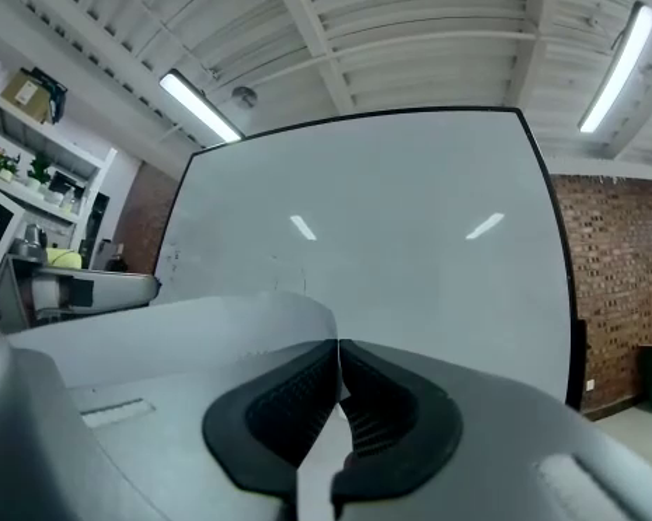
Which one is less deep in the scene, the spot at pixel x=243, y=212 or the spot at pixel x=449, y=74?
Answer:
spot at pixel x=243, y=212
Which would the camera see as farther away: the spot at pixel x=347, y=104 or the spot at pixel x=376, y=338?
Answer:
spot at pixel x=347, y=104
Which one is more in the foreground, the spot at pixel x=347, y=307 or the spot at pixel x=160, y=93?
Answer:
spot at pixel x=347, y=307
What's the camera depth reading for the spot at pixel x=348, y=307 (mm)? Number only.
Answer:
419
